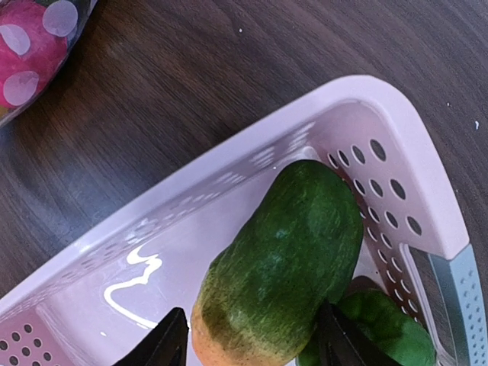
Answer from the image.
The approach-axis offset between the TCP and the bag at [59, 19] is 3.4 in.
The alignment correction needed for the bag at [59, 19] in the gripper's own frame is 5.0 in left and 5.5 in up.
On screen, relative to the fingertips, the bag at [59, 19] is higher.
